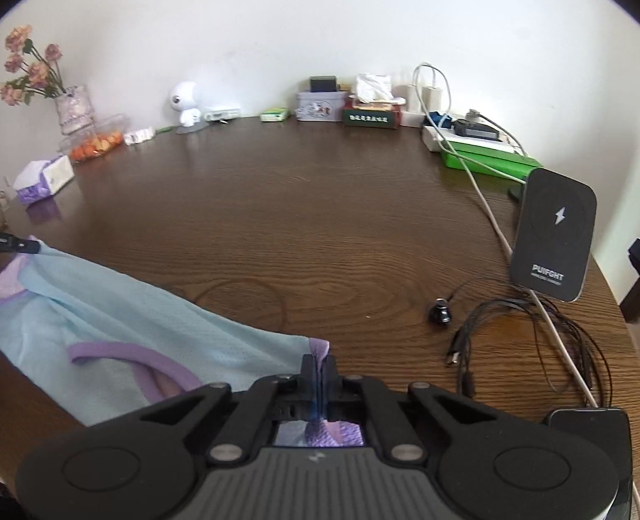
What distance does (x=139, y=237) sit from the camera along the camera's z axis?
0.299 meters

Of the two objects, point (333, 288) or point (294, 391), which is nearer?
point (294, 391)

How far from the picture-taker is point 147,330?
189mm

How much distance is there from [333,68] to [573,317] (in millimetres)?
639

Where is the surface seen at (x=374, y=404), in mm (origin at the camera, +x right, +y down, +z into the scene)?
(15, 38, 73)

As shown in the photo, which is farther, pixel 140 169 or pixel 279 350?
pixel 140 169

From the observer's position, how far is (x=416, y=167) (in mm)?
392

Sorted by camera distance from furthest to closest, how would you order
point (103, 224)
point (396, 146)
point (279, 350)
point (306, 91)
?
point (306, 91) > point (396, 146) > point (103, 224) > point (279, 350)

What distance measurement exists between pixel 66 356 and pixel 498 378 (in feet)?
1.029

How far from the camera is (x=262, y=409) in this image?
70mm

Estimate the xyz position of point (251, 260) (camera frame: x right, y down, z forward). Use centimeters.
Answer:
(-5.7, 0.0, 25.3)

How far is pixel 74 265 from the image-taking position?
24.9cm

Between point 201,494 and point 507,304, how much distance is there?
22.5 centimetres

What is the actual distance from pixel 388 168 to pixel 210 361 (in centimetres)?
32.8

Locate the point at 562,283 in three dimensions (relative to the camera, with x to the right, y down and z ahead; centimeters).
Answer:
(16.9, 1.2, 16.5)

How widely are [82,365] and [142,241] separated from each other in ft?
0.516

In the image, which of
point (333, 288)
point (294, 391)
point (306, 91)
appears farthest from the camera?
point (306, 91)

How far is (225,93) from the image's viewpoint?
67.3 cm

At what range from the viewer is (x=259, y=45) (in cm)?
57.9

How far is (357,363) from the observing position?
174 millimetres

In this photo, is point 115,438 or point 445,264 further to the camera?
point 445,264

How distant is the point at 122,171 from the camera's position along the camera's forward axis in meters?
0.499

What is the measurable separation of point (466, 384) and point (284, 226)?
0.207m
